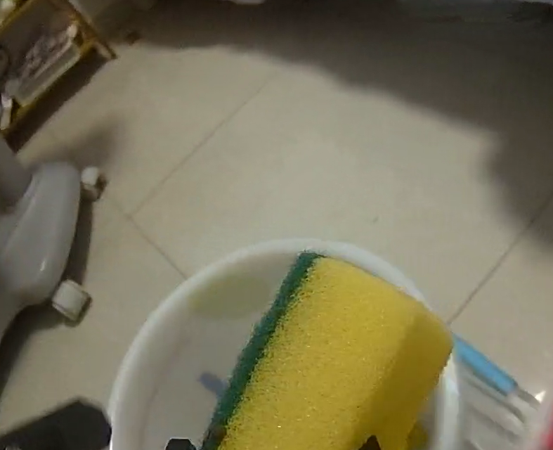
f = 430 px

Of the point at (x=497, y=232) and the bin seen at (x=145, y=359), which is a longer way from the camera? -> the point at (x=497, y=232)
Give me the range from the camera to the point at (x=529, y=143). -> 63.7 centimetres
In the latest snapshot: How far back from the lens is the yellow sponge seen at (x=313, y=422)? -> 9.8 centimetres
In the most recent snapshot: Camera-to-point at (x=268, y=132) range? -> 89.2 centimetres
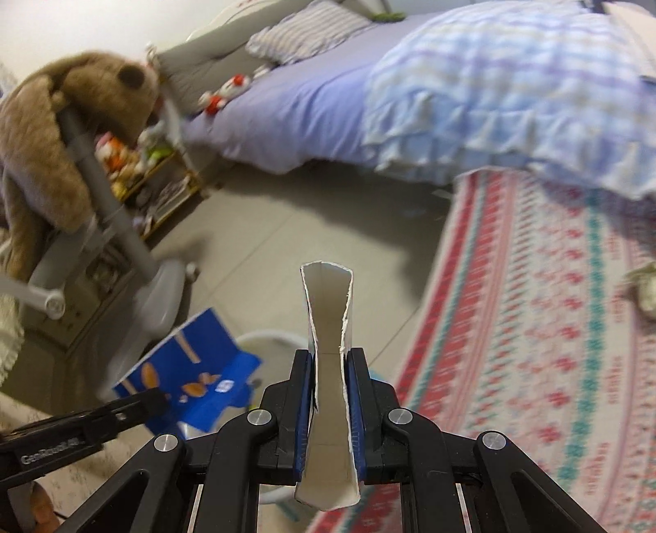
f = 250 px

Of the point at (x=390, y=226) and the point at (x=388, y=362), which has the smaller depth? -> the point at (x=388, y=362)
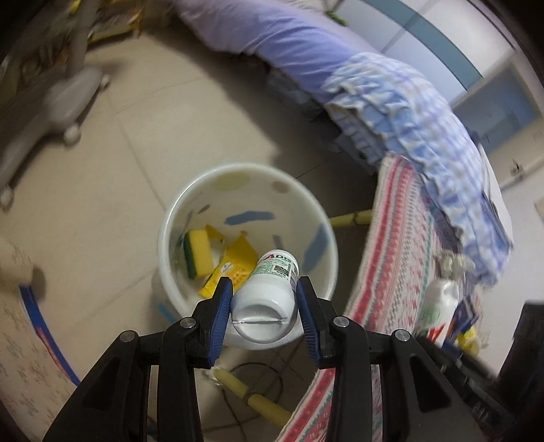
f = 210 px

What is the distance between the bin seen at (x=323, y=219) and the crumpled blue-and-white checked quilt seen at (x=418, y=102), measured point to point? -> 38.7 centimetres
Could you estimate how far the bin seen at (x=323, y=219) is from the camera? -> 23.5 centimetres
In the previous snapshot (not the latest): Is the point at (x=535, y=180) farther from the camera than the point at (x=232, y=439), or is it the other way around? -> the point at (x=535, y=180)
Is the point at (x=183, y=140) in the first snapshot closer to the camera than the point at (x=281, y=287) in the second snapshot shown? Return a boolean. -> false
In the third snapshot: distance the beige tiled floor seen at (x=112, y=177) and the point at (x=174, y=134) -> 22.9 centimetres
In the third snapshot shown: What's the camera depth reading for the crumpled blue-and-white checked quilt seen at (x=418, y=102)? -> 30.3 centimetres
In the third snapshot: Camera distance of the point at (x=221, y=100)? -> 67.0 centimetres
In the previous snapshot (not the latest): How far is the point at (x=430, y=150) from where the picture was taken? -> 36.1 centimetres
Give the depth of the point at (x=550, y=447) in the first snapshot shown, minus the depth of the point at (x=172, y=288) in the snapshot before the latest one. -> -70.4 centimetres
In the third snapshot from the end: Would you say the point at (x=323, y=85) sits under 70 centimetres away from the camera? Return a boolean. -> false
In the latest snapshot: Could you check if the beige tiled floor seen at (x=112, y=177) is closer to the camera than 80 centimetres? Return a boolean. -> true
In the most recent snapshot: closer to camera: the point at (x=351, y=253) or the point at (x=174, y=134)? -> the point at (x=174, y=134)
